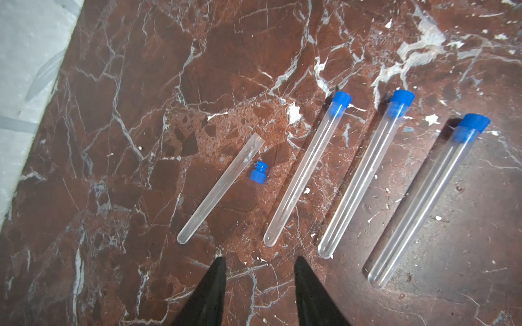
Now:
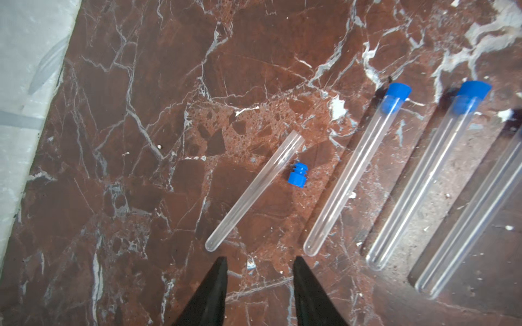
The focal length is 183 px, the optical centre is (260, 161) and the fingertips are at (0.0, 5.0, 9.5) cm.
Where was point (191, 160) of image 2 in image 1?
[167, 160]
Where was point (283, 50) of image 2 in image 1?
[249, 63]
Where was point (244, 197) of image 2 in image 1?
[212, 193]
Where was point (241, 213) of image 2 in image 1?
[209, 208]
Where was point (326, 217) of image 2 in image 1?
[283, 211]
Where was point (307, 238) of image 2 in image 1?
[267, 231]
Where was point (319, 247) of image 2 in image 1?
[276, 239]
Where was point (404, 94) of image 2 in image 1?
[345, 101]
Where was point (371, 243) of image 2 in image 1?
[322, 234]
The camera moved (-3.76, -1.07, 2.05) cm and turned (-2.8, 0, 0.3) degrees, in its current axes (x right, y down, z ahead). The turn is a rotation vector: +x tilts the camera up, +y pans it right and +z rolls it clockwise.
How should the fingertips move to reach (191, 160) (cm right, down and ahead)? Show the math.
Match in image 1: (167, 160)
Lens distortion: small
With the camera's turn undone = (167, 160) rotated by (2.8, 0, -0.3) degrees = (167, 152)
Disparity in x = 167 - 191 = -24 px
Pixels from centre = 167 - 260 = -93 px
Depth = (focal length * move right - pixels from centre * move ahead) / disparity = (183 * (-3.76) - (-93) * 2.05) / (-24) = (-688.08 - (-190.65)) / (-24) = -497.43 / (-24) = 20.7 cm
Right of the camera = (x - centre x) * depth / focal length = (191 - 260) * 20.7 / 183 = -7.8 cm
Down from the camera = (y - centre y) * depth / focal length = (160 - 161) * 20.7 / 183 = -0.1 cm
Offset = (right, down, depth) - fingertips = (-7.8, -0.1, 20.7) - (0.0, 5.0, 9.5) = (-7.8, -5.1, 11.2) cm
Would closing now pinch that exact spot? no
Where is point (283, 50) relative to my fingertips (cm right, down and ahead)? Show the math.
Match in image 1: (249, 63)
Lens distortion: small
With the camera's turn undone = (249, 63) rotated by (2.8, 0, -0.3) degrees = (248, 51)
Disparity in x = 248 - 283 = -35 px
Pixels from centre = 248 - 260 = -12 px
Depth = (focal length * move right - pixels from centre * move ahead) / disparity = (183 * (-3.76) - (-12) * 2.05) / (-35) = (-688.08 - (-24.6)) / (-35) = -663.48 / (-35) = 19.0 cm
Right of the camera: about 2.4 cm
Down from the camera: about -10.8 cm
Offset = (right, down, depth) - fingertips = (2.4, -10.8, 19.0) - (0.0, 5.0, 9.5) = (2.4, -15.8, 9.5) cm
Would closing now pinch that exact spot? no
